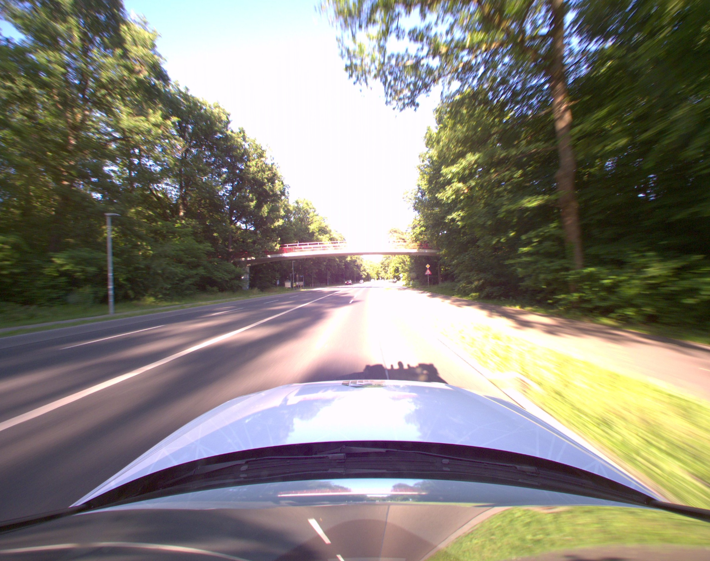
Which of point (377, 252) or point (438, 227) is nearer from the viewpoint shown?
point (438, 227)

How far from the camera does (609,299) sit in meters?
8.00

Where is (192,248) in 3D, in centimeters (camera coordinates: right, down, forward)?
(-1487, -272, 2360)

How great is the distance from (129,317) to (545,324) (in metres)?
16.2

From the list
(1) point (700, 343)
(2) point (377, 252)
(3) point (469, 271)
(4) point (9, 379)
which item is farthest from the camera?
(2) point (377, 252)

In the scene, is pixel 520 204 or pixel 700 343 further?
pixel 520 204

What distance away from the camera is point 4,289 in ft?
42.1

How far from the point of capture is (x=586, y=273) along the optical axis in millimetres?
8386

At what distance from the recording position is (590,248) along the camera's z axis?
29.6ft

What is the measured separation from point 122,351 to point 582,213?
51.7ft

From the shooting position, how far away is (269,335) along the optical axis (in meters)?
7.47

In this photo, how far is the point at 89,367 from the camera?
4.85 metres

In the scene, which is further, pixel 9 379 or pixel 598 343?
pixel 598 343

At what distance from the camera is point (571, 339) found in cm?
635

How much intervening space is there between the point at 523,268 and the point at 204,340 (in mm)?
13368

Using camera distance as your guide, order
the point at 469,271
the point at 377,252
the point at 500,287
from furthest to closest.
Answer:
the point at 377,252 > the point at 469,271 > the point at 500,287

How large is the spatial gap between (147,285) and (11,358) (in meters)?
17.6

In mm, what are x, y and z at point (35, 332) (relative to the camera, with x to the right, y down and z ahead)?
(-9888, 1627, 8103)

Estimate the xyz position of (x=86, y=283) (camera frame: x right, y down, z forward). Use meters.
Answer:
(-16.57, 0.28, 16.07)

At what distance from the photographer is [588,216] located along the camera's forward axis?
10.6 m

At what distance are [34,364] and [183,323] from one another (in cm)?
461

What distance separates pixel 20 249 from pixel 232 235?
71.4 ft

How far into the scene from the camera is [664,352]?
506 centimetres
